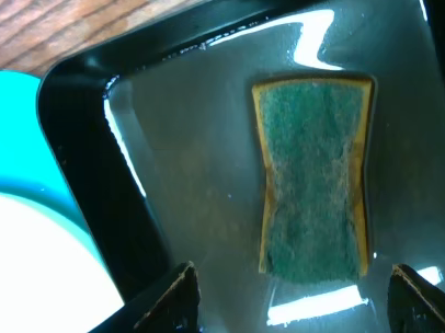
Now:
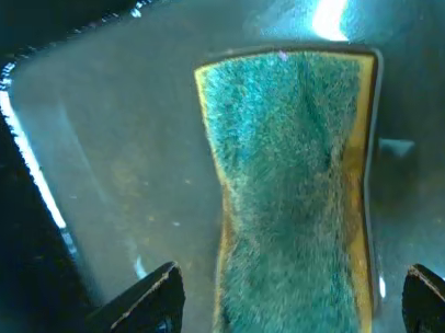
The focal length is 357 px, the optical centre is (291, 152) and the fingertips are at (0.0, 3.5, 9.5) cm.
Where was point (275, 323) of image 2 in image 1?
[304, 260]
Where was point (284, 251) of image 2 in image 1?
[312, 211]
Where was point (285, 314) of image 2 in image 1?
[311, 254]
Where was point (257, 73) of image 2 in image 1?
[296, 94]
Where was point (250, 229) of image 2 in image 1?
[288, 196]
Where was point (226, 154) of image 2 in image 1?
[274, 147]
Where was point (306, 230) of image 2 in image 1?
[326, 197]
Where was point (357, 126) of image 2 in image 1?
[360, 129]
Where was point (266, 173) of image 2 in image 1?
[301, 159]
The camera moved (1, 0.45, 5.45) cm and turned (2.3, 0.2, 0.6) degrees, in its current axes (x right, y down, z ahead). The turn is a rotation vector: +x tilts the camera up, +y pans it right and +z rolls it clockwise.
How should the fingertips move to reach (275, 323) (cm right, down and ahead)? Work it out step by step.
Same point in image 1: (304, 260)
Lens distortion: small
With the camera's turn undone = (304, 260) rotated by (-2.3, -0.2, -0.6) degrees = (304, 276)
Disparity in y = 276 - 323 = -47 px
Pixels from centre = 276 - 152 = 124 px
Depth = (focal length · move down - pixels from centre · move ahead) / disparity = (357 · 0.45 - 124 · 5.45) / (-47) = (160.65 - 675.8) / (-47) = -515.15 / (-47) = 11.0 cm
Right of the camera = (x - centre x) · depth / focal length = (275 - 291) · 11.0 / 357 = -0.5 cm
Down from the camera = (y - centre y) · depth / focal length = (323 - 152) · 11.0 / 357 = 5.3 cm
Offset = (right, down, depth) - fingertips = (-0.5, 5.3, 11.0) - (0.0, 3.5, 9.5) = (-0.5, 1.8, 1.5) cm
Between the fingers? no
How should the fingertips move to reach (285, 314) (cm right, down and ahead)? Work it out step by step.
Same point in image 1: (311, 254)
Lens distortion: small
With the camera's turn undone = (311, 254) rotated by (-2.3, -0.2, -0.6) degrees = (311, 269)
Disparity in y = 269 - 314 = -45 px
Pixels from centre = 269 - 152 = 117 px
Depth = (focal length · move down - pixels from centre · move ahead) / disparity = (357 · 0.45 - 117 · 5.45) / (-45) = (160.65 - 637.65) / (-45) = -477 / (-45) = 10.6 cm
Right of the camera = (x - centre x) · depth / focal length = (285 - 291) · 10.6 / 357 = -0.2 cm
Down from the camera = (y - centre y) · depth / focal length = (314 - 152) · 10.6 / 357 = 4.8 cm
Offset = (right, down, depth) - fingertips = (-0.2, 4.8, 10.6) - (0.0, 3.5, 9.5) = (-0.2, 1.3, 1.1) cm
Between the fingers? maybe
